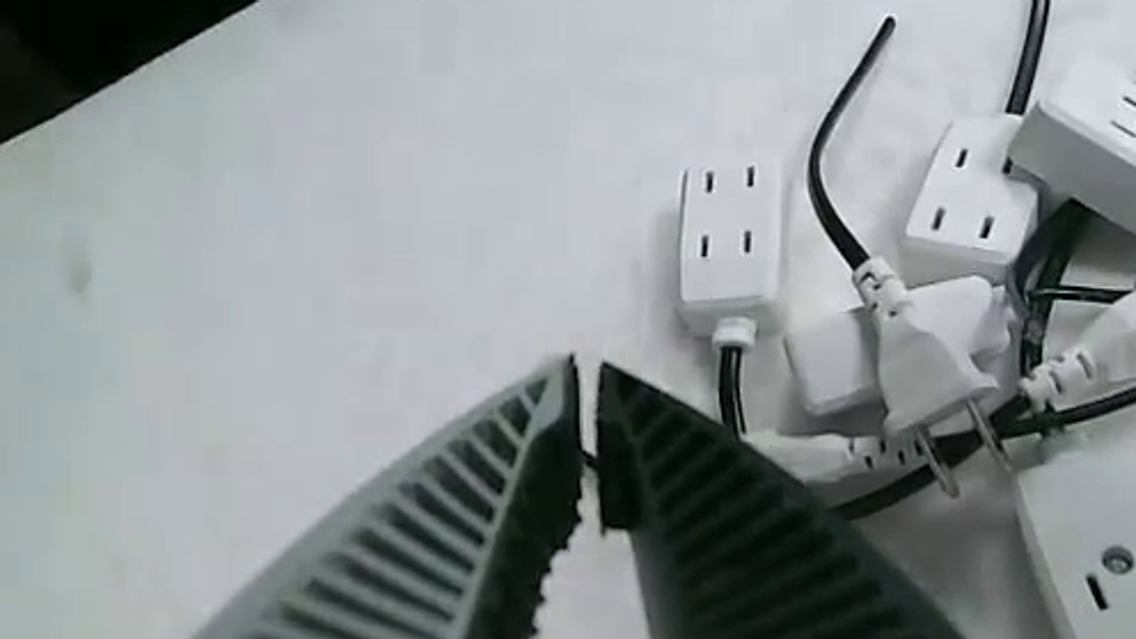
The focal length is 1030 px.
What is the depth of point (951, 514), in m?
0.235
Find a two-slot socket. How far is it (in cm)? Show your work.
Position in the image: (731, 243)
Edges: (679, 247), (779, 247)
Size in pixels = 779 - 679 = 100 px
True size ≈ 2.7 cm
Depth = focal length × true size / size in pixels = 1030 × 2.7 / 100 = 27.8 cm
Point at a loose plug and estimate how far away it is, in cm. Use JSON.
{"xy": [912, 376], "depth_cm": 22.6}
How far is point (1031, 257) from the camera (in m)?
0.253
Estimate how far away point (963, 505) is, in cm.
23.5
